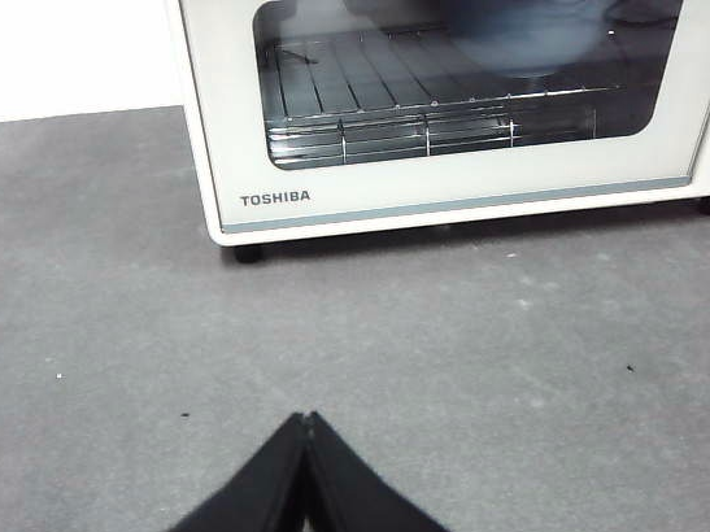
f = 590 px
[request] you're the gripper. is the deep matte blue bowl near (522, 33) less than 50 cm from your fingertips?
[reply] Yes.
